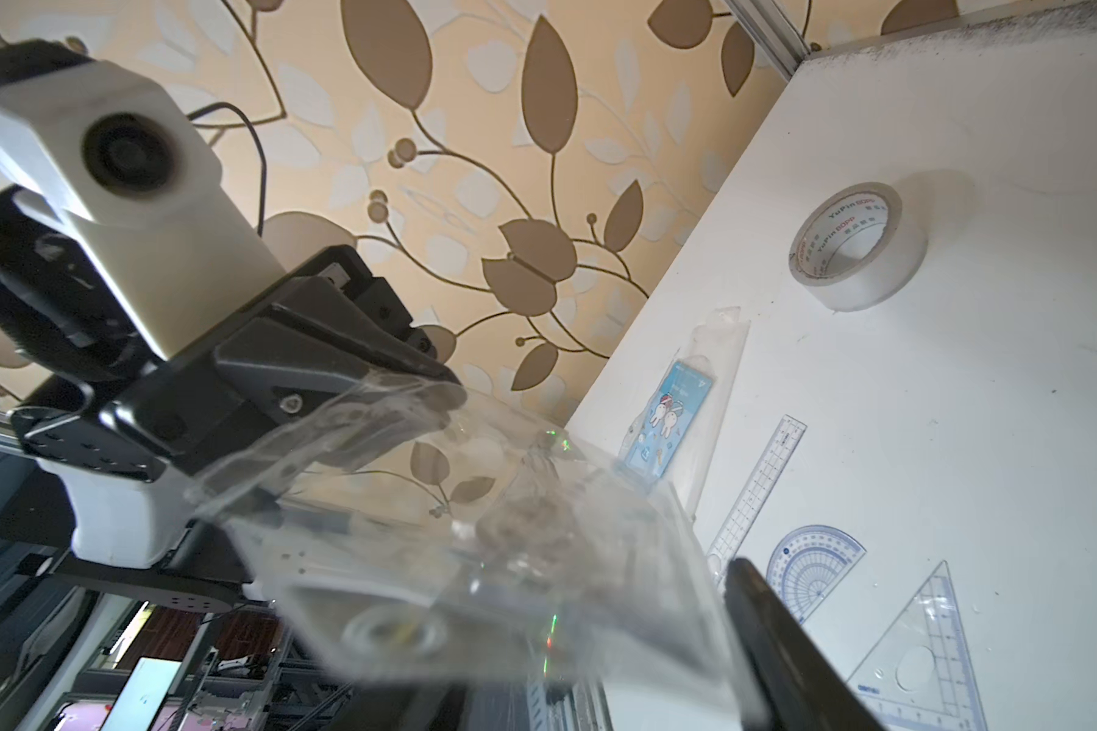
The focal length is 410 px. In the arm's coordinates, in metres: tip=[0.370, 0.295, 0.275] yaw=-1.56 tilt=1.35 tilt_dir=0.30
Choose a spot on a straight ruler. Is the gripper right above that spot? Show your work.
Straight ruler: at (729, 539)
Where the gripper would land: (999, 691)
Error right in the picture ≈ -0.149 m
Error up in the picture ≈ 0.117 m
Picture right, in the arm's axes = (cos(yaw), sin(yaw)) = (cos(-1.56), sin(-1.56)) = (0.011, -1.000)
Picture up, in the arm's axes = (-sin(yaw), cos(yaw)) = (1.000, 0.011)
Move = error right × picture right + error up × picture up = -0.149 × (0.011, -1.000) + 0.117 × (1.000, 0.011) = (0.115, 0.150) m
New position = tip + move = (0.370, 0.295) + (0.115, 0.150) = (0.485, 0.445) m
Distance to move = √(0.115² + 0.150²) = 0.189 m
Lined up (within 0.02 m)? 0.189 ≥ 0.02, so no
